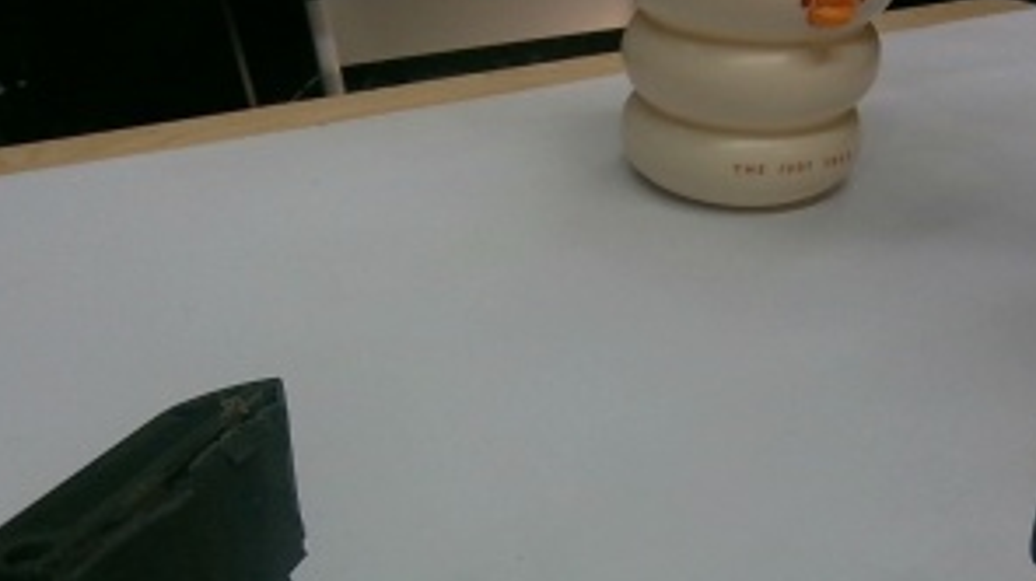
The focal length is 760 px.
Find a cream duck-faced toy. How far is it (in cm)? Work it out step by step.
Location: (750, 36)
Edge pixels: (635, 85), (869, 85)
Apparent span = 869 - 635 = 234 px
Real span ≈ 8.8 cm
Distance from the camera = focal length · real span / apparent span = 760 · 8.8 / 234 = 28.6 cm
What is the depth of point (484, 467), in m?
0.20
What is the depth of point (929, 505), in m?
0.19
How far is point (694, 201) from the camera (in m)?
0.32
